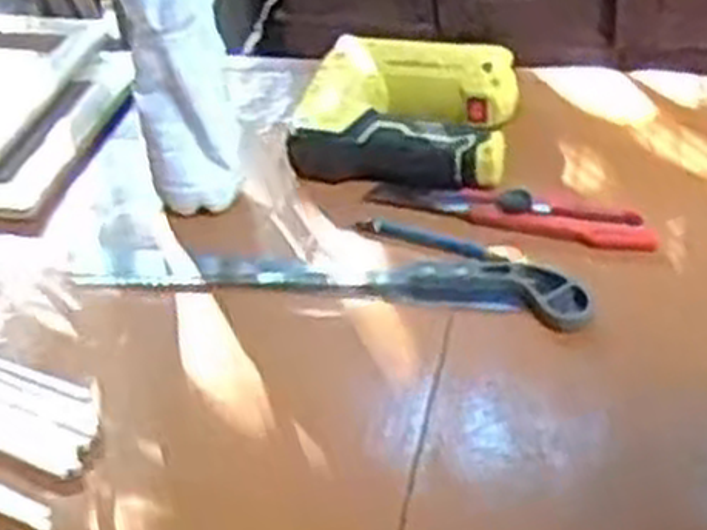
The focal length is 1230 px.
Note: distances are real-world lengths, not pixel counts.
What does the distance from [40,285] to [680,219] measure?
418mm

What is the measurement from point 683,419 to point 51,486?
0.37 metres

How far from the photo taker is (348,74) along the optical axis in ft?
2.94

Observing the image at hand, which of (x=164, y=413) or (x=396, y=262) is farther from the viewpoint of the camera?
(x=396, y=262)

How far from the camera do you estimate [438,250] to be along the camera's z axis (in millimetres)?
795

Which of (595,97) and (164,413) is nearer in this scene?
(164,413)

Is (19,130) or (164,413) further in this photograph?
(19,130)

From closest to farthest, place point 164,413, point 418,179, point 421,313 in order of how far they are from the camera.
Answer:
point 164,413, point 421,313, point 418,179

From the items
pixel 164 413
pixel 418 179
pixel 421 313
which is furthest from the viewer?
pixel 418 179

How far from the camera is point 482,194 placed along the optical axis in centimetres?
82.5

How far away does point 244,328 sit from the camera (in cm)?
76.5

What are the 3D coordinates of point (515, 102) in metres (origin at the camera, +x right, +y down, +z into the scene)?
(0.119, -0.120, 0.895)

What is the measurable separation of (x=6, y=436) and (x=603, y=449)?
0.35 metres

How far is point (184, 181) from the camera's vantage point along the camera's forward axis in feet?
2.70

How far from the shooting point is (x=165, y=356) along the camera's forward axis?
2.410 ft

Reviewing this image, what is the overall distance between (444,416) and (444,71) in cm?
28.3

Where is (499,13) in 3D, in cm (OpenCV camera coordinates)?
(26.9, -46.3, 222.8)

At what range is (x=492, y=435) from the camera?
0.75 m

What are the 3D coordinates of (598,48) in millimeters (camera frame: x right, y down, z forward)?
(462, -408, 2282)

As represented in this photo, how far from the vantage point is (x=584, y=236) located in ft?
2.60

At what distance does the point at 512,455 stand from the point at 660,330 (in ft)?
0.39

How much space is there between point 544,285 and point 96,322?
0.28m

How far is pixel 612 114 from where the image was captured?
3.009ft
